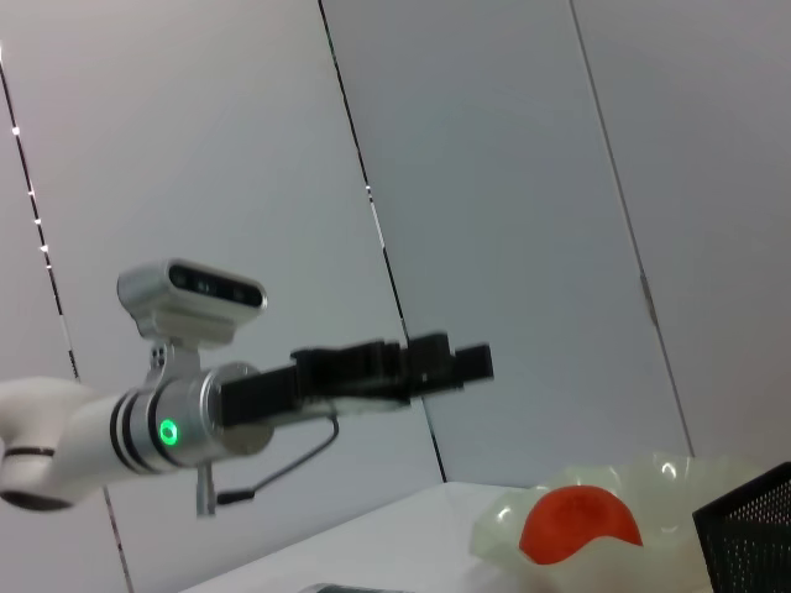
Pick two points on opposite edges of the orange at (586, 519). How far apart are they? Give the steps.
True size ≈ 7.8 cm
Edges: (521, 533), (629, 510)
Size in the image = √((629 - 521)² + (533 - 510)²) = 110 px
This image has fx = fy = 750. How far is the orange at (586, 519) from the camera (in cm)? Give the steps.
Distance from the camera = focal length × true size / size in the image = 750 × 7.8 / 110 = 53.2 cm
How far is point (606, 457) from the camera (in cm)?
75.2
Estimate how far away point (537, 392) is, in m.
0.82
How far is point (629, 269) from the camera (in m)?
0.68
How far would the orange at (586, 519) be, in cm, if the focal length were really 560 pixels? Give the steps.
Distance from the camera = focal length × true size / size in the image = 560 × 7.8 / 110 = 39.7 cm
